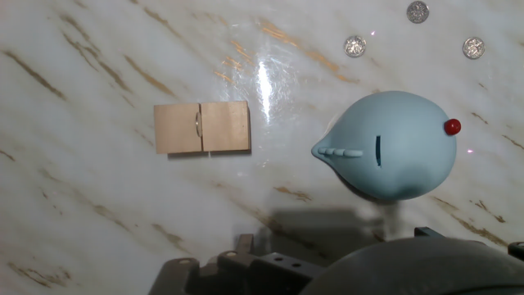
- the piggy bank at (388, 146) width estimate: 11.0 cm.
